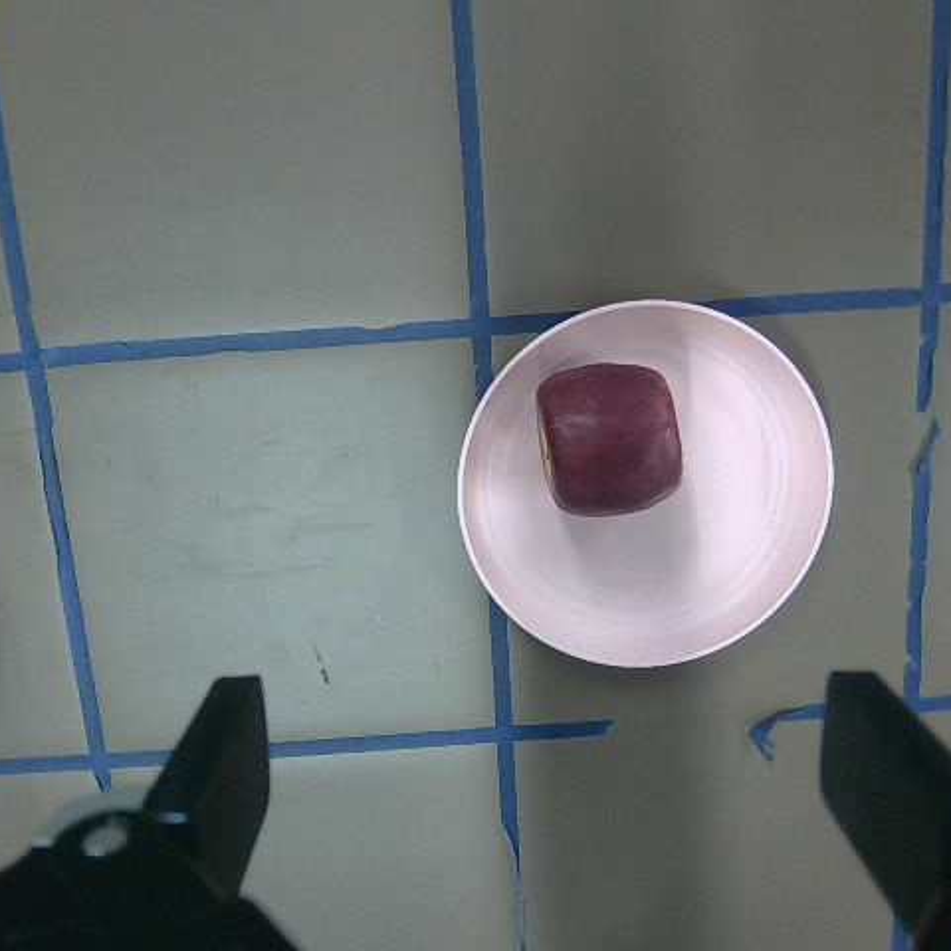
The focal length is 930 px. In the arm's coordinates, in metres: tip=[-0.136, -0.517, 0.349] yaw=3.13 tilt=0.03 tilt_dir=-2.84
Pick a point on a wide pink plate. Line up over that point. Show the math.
Wide pink plate: at (755, 533)
Spot straight below the gripper: (492, 423)
Error right in the picture: about 0.144 m
Error up in the picture: about -0.066 m
Picture right, in the arm's axes = (cos(yaw), sin(yaw)) = (cos(3.13), sin(3.13)) = (-1.000, 0.012)
Picture up, in the arm's axes = (-sin(yaw), cos(yaw)) = (-0.012, -1.000)
Move = error right * picture right + error up * picture up = 0.144 * (-1.000, 0.012) + (-0.066) * (-0.012, -1.000) = (-0.143, 0.068) m
Target = tip + move = (-0.136, -0.517) + (-0.143, 0.068) = (-0.279, -0.449) m
Distance to move = sqrt((-0.143)^2 + 0.068^2) = 0.158 m
Lined up already (within 0.02 m)? 0.158 >= 0.02, so no
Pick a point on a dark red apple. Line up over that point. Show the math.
Dark red apple: at (613, 436)
Spot straight below the gripper: (492, 423)
Error right in the picture: about 0.054 m
Error up in the picture: about 0.001 m
Picture right, in the arm's axes = (cos(yaw), sin(yaw)) = (cos(3.13), sin(3.13)) = (-1.000, 0.012)
Picture up, in the arm's axes = (-sin(yaw), cos(yaw)) = (-0.012, -1.000)
Move = error right * picture right + error up * picture up = 0.054 * (-1.000, 0.012) + 0.001 * (-0.012, -1.000) = (-0.054, 0.000) m
Target = tip + move = (-0.136, -0.517) + (-0.054, 0.000) = (-0.190, -0.517) m
Distance to move = sqrt((-0.054)^2 + 0.000^2) = 0.054 m
Lined up already (within 0.02 m)? 0.054 >= 0.02, so no
